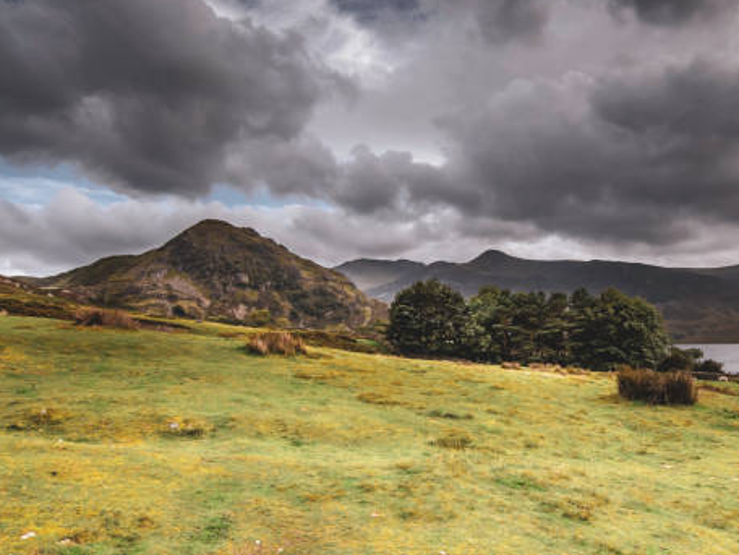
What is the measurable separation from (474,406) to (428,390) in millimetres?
2488

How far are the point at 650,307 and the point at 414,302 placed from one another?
24.1 meters

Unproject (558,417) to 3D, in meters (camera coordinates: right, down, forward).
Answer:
(5.51, 4.12, 12.43)

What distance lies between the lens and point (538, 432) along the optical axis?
10664 millimetres

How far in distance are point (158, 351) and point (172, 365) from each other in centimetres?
226

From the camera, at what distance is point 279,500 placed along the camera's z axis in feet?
18.6

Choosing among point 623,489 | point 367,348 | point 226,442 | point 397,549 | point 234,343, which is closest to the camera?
point 397,549

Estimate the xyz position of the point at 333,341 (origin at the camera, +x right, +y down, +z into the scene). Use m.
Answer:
(-3.32, 6.40, 44.16)

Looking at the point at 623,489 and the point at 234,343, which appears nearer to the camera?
the point at 623,489

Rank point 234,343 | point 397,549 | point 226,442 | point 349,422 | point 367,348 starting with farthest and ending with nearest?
point 367,348 > point 234,343 > point 349,422 > point 226,442 > point 397,549

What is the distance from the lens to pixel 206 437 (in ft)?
28.7

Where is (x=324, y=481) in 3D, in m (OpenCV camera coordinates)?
(-0.61, 2.95, 6.49)

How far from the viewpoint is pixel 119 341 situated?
17.3 m

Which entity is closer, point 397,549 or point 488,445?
point 397,549

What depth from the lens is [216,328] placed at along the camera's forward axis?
106 ft

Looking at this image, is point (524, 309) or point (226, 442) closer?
point (226, 442)

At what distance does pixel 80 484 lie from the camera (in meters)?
5.54

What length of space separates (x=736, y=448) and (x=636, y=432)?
2.21m

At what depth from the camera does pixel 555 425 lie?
1146 cm

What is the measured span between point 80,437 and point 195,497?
12.1 feet

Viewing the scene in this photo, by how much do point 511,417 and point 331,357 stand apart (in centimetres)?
1052

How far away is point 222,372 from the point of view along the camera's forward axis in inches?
581

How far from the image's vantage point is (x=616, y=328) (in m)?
39.2
